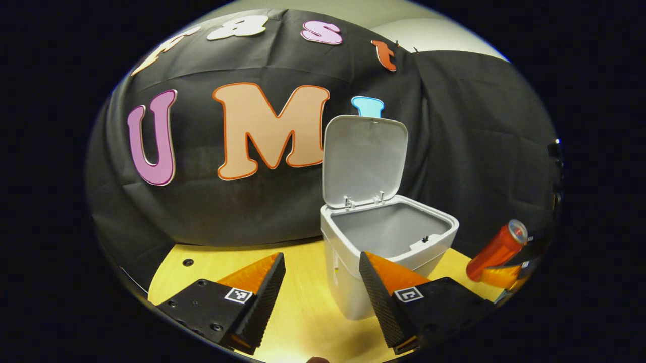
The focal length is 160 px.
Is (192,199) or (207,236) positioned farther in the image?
(207,236)

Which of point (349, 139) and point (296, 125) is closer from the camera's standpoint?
point (349, 139)

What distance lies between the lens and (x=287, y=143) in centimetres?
44.1

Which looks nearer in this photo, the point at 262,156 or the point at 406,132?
the point at 406,132

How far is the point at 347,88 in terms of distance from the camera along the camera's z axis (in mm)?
476

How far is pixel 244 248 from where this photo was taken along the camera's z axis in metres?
0.496

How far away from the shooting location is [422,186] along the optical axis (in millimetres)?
607

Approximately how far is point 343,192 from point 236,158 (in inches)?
11.66

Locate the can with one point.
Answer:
(497,249)

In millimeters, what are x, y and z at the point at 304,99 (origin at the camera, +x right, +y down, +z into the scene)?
(-57, -287, 419)

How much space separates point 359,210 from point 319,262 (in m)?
0.268

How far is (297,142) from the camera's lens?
45.1 centimetres

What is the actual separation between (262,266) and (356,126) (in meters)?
0.261

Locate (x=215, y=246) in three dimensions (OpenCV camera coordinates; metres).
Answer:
(-0.372, 0.246, 0.430)

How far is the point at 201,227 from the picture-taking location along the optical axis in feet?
1.277

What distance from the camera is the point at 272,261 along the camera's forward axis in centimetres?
12.0

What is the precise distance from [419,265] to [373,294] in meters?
0.144

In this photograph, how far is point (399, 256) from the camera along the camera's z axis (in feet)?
0.503
